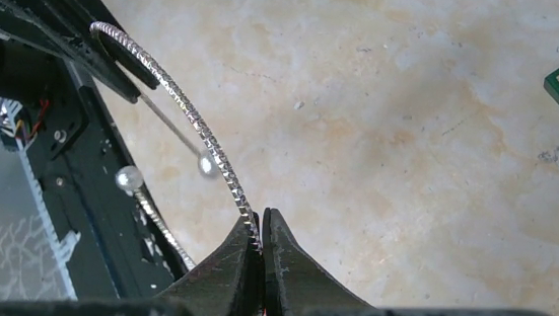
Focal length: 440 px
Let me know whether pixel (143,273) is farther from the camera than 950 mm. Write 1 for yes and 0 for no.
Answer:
0
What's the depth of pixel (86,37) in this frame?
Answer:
Around 138 mm.
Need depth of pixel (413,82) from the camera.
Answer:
Its depth is about 303 mm.
